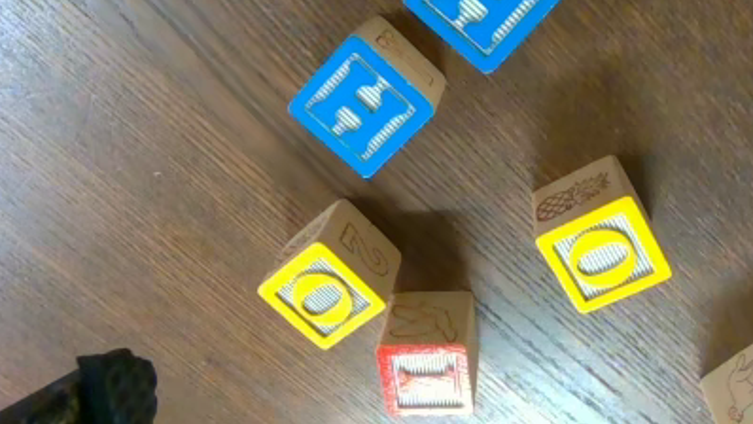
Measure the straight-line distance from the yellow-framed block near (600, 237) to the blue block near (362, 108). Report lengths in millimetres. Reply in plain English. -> A straight line from the yellow-framed block near (600, 237) to the blue block near (362, 108) would be 76 millimetres long.
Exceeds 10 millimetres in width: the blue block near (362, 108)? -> yep
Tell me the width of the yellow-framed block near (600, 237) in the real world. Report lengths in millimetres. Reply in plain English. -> Width-wise, the yellow-framed block near (600, 237) comes in at 29 millimetres.
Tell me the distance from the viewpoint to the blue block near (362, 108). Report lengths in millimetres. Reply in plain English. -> As far as I can tell, the blue block near (362, 108) is 166 millimetres from the camera.
